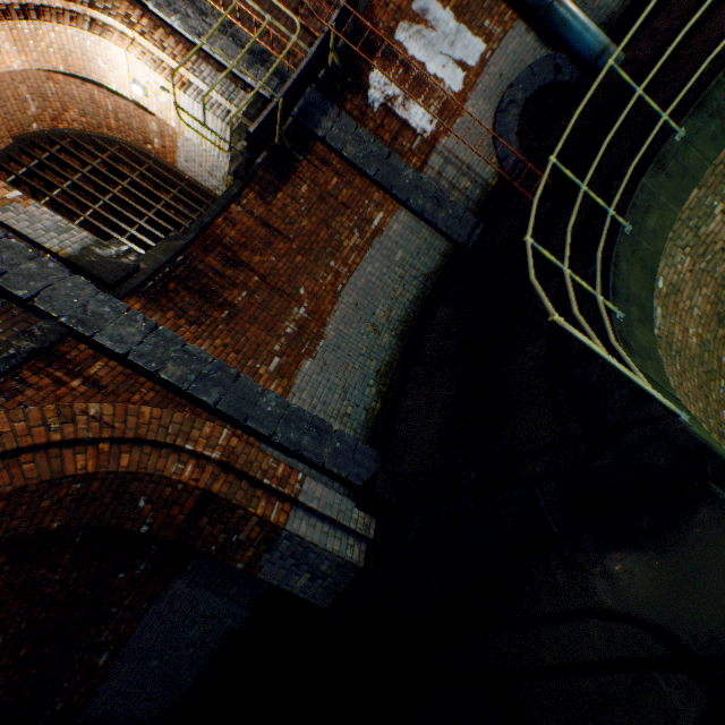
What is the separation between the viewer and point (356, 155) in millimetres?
6992

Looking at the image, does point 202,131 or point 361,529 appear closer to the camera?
point 361,529

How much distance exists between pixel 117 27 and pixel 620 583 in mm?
10080

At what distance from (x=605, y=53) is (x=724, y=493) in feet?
25.6

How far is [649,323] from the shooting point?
404 centimetres

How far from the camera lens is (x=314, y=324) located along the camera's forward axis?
6.22 metres

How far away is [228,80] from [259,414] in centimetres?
610

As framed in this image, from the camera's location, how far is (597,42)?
6480 mm

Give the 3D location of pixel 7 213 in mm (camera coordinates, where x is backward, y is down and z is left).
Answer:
(-4520, -1857, 4428)

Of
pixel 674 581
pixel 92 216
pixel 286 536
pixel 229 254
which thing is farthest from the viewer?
pixel 92 216

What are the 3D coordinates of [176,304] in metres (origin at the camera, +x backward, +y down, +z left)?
(-5.19, -0.83, 2.67)

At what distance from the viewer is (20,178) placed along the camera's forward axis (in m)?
7.56

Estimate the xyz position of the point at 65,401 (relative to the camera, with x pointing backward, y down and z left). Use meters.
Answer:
(-3.70, 0.40, 3.03)

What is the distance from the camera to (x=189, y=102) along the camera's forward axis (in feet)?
21.4

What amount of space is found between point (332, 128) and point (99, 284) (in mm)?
4969

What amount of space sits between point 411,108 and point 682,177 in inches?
194

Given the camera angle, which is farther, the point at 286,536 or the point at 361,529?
the point at 361,529

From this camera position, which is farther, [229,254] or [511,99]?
[511,99]

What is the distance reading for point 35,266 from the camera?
425 centimetres

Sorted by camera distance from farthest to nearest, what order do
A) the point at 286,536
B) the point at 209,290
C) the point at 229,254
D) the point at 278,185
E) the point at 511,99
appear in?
1. the point at 511,99
2. the point at 278,185
3. the point at 229,254
4. the point at 209,290
5. the point at 286,536

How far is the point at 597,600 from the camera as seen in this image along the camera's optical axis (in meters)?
2.59

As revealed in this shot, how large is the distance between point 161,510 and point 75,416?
1.33 metres

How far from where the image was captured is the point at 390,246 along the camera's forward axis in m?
7.29
